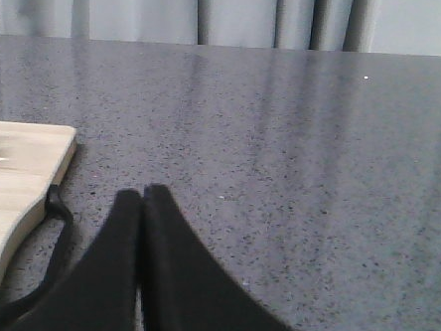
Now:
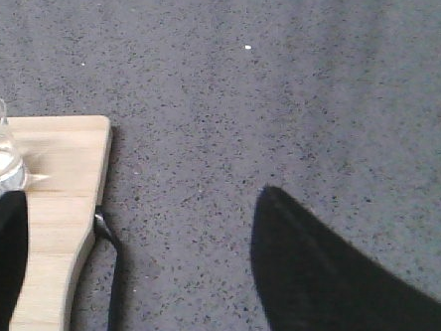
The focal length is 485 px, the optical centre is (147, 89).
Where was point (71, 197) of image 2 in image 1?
[26, 174]
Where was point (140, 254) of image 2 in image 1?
[90, 232]
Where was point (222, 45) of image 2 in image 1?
[190, 103]
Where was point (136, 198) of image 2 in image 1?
[92, 192]
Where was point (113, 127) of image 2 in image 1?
[78, 143]
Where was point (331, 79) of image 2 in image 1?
[290, 132]
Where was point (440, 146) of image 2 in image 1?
[392, 182]
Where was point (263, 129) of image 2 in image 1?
[224, 158]
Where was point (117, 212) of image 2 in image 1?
[71, 201]
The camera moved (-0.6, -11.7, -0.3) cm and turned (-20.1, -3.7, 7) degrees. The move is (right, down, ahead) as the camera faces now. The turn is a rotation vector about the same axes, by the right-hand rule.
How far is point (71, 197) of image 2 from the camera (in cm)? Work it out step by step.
In image 1: (26, 174)
Lens distortion: small
Without the rotation = (26, 174) rotated by (20.1, 3.7, -7) degrees = (60, 15)
Parallax in y = 15 - 197 = -182 px
Pixels from centre = 15 - 89 = -74 px
Depth = (focal length × move down - pixels from centre × move ahead) / parallax = (485 × (-11.7) - (-74) × (-0.3)) / (-182) = (-5674.5 - 22.2) / (-182) = -5696.7 / (-182) = 31.3 cm
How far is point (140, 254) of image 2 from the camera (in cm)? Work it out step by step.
In image 1: (90, 232)
Lens distortion: small
Without the rotation = (90, 232) rotated by (20.1, 3.7, -7) degrees = (130, 62)
Parallax in y = 62 - 254 = -192 px
Pixels from centre = 62 - 89 = -27 px
Depth = (focal length × move down - pixels from centre × move ahead) / parallax = (485 × (-11.7) - (-27) × (-0.3)) / (-192) = (-5674.5 - 8.1) / (-192) = -5682.6 / (-192) = 29.6 cm
